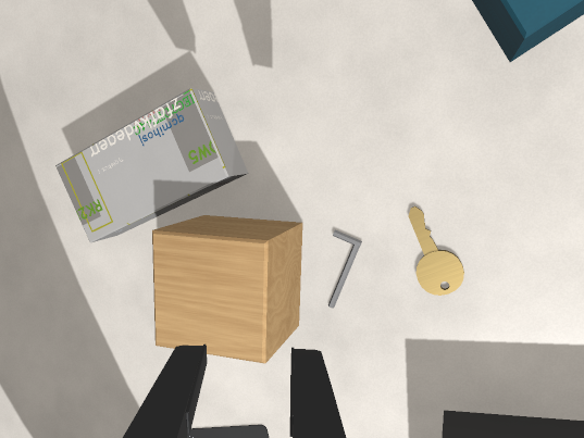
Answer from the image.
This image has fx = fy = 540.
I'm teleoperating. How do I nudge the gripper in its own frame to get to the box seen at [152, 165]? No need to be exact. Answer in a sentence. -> The box seen at [152, 165] is 6 centimeters left, 2 centimeters up and 13 centimeters forward.
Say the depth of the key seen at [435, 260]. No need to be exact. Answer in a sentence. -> That's 24 centimeters.
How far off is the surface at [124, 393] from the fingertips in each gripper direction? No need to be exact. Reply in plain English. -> To get to the surface at [124, 393]: 9 centimeters left, 13 centimeters down and 13 centimeters forward.
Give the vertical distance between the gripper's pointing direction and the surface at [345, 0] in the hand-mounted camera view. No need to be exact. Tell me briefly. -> Roughly 9 centimeters up.
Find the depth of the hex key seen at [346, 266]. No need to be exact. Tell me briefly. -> Somewhere near 26 centimeters.
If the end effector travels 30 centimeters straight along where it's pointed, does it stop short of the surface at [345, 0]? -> Nope
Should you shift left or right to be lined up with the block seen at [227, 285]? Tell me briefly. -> Going by the photo, left.
